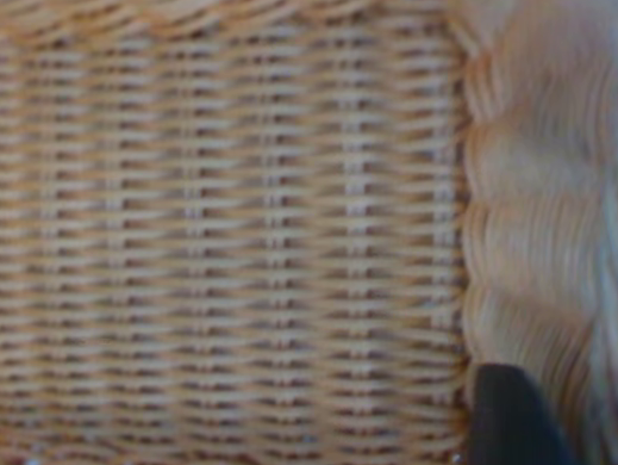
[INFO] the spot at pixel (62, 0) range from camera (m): 0.195
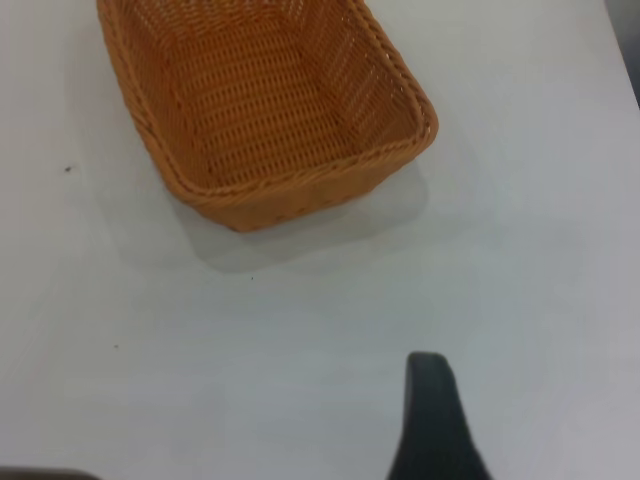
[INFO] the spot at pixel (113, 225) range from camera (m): 0.484
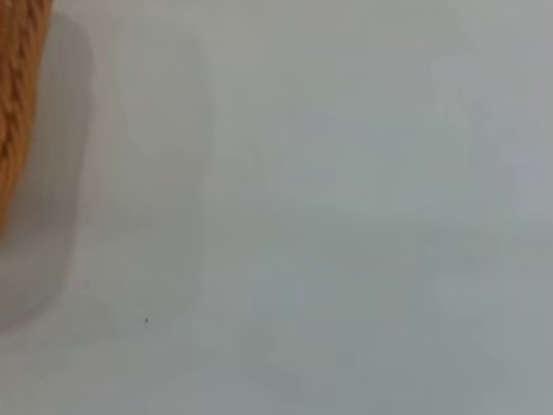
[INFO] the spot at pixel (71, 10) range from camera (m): 0.559
